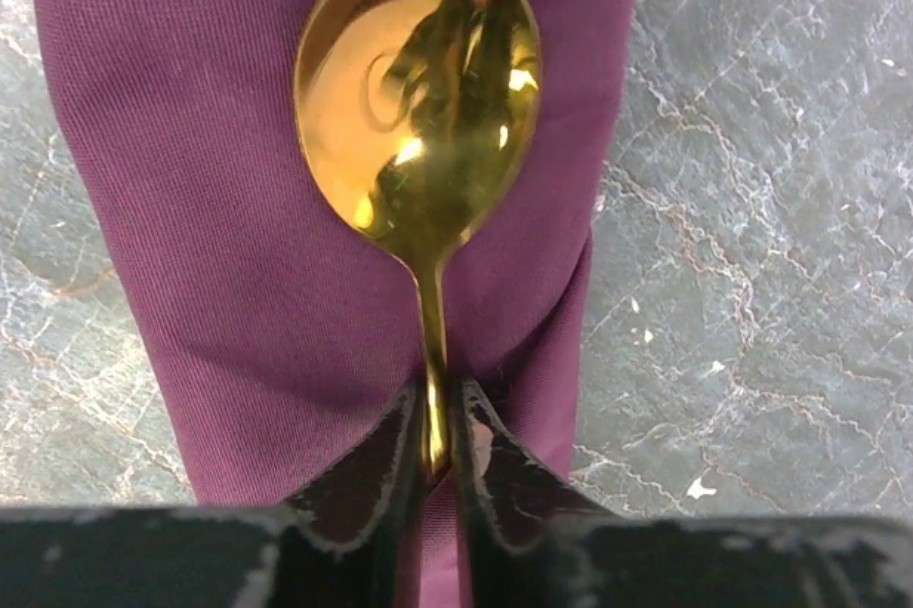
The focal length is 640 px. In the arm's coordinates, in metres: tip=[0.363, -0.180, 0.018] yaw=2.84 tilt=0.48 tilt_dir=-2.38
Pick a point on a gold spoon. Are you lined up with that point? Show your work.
Gold spoon: pixel (419, 42)
Going straight down, the gripper lands at: (436, 393)
Gap right in the image ≈ -0.004 m
Gap up in the image ≈ 0.076 m
Image right, in the arm's axes = (cos(yaw), sin(yaw)) = (cos(2.84), sin(2.84)) = (-0.955, 0.297)
Image up, in the arm's axes = (-sin(yaw), cos(yaw)) = (-0.297, -0.955)
Move = gap right * image right + gap up * image up = -0.004 * (-0.955, 0.297) + 0.076 * (-0.297, -0.955) = (-0.019, -0.074) m
New position = tip + move = (0.363, -0.180) + (-0.019, -0.074) = (0.344, -0.254) m
Distance to move = sqrt((-0.019)^2 + (-0.074)^2) = 0.076 m
Lined up (within 0.02 m)? 0.076 >= 0.02, so no
